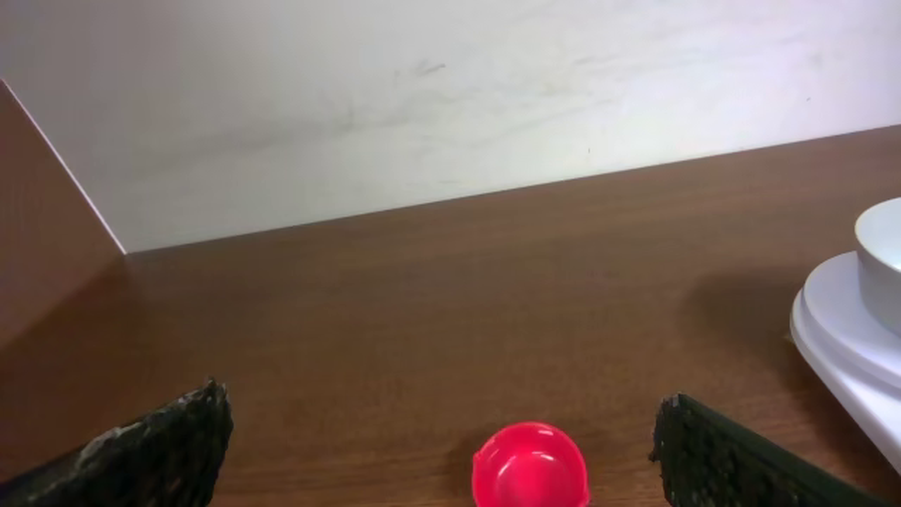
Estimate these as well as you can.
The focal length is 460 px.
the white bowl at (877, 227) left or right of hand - Right.
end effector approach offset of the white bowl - 17.7 cm.
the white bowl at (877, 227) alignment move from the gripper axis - Right: 25.2 cm and down: 3.1 cm.
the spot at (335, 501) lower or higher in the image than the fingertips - Lower.
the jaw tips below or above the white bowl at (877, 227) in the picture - Below.
